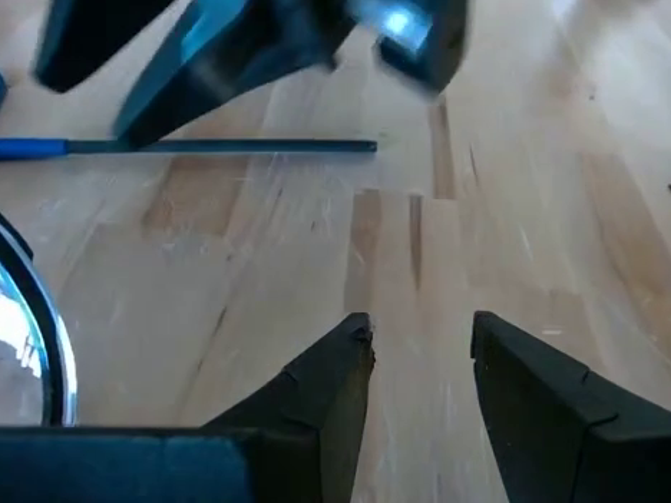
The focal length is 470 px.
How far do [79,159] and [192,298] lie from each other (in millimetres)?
81

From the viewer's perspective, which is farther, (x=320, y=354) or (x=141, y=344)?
(x=141, y=344)

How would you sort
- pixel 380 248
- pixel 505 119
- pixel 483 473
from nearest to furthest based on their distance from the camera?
pixel 483 473
pixel 380 248
pixel 505 119

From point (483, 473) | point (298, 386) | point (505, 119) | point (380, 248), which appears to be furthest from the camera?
point (505, 119)

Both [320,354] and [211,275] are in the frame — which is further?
[211,275]

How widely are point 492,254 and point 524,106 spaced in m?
0.114

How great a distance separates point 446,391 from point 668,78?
0.920ft

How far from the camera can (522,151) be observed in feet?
0.703

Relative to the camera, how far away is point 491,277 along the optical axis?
163 mm

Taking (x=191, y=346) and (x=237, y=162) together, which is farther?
(x=237, y=162)

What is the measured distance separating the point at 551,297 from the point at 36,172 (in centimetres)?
19.2

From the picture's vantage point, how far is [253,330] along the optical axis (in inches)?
5.62

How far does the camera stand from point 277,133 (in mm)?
207

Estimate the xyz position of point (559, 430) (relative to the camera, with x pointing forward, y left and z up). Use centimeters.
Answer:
(6.2, -3.2, -2.5)

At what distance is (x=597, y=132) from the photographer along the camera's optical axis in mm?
231

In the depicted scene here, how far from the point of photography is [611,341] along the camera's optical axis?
14.8 cm

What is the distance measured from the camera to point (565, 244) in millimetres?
177

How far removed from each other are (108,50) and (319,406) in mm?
167

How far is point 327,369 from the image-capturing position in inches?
2.92

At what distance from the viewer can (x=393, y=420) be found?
0.417 ft

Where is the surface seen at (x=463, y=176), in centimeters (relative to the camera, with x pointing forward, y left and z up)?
(19.8, -5.6, 3.3)

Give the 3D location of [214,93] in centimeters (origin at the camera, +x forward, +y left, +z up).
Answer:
(15.8, 3.9, 5.2)

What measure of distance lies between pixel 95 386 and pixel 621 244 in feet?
0.628
